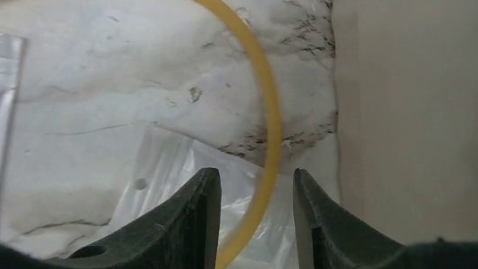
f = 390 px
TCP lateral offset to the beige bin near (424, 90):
0.06 m right
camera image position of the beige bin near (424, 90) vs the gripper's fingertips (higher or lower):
higher
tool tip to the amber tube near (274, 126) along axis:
0.05 m
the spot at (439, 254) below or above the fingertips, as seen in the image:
below
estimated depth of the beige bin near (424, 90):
0.13 m
